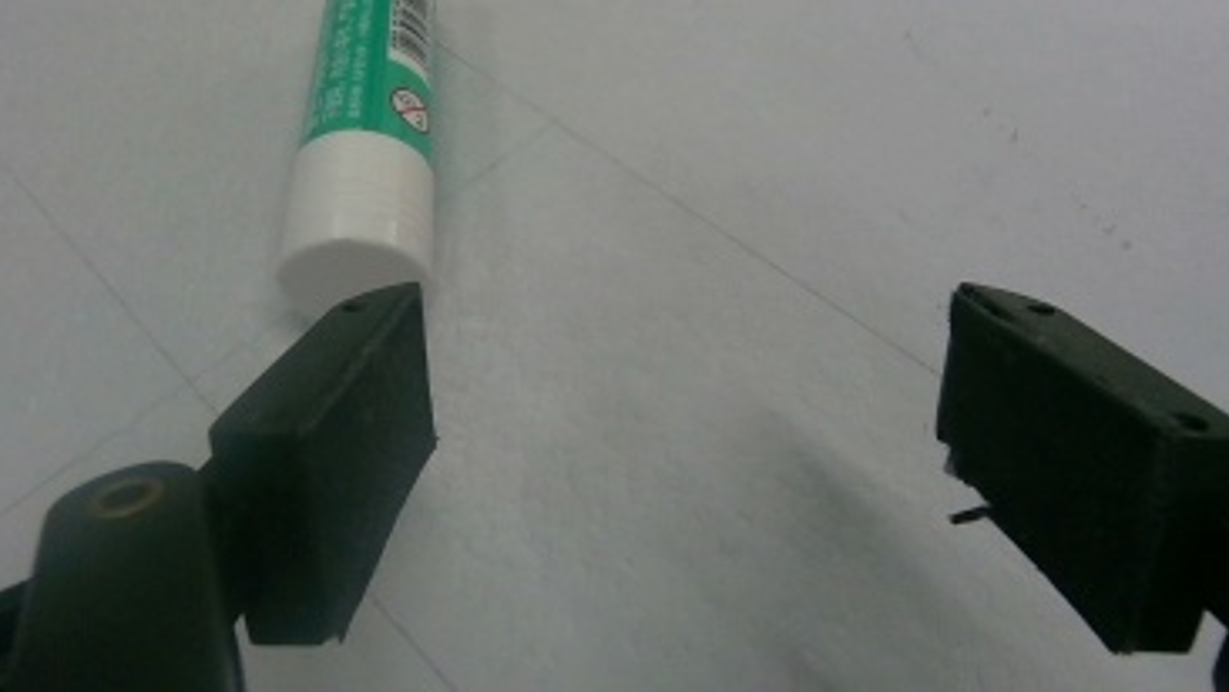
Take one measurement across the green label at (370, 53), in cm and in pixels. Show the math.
Real size ≈ 2.1 cm
Opposite edges: (321, 46), (427, 63)
Size in the image = √((427 - 321)² + (63 - 46)²) = 107 px
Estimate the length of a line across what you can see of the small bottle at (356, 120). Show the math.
Real size ≈ 2.2 cm
Opposite edges: (305, 120), (429, 122)
Size in the image = √((429 - 305)² + (122 - 120)²) = 124 px
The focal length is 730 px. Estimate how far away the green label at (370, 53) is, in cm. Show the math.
Distance = focal length · real size / size in the image = 730 · 2.1 / 107 = 14.3 cm
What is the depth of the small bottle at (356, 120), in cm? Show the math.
Distance = focal length · real size / size in the image = 730 · 2.2 / 124 = 13.0 cm
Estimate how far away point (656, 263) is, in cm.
14.7
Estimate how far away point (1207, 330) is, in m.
0.144
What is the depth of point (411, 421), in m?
0.087
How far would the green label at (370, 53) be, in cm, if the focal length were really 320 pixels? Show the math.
Distance = focal length · real size / size in the image = 320 · 2.1 / 107 = 6.3 cm
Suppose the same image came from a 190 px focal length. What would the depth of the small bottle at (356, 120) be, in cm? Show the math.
Distance = focal length · real size / size in the image = 190 · 2.2 / 124 = 3.4 cm
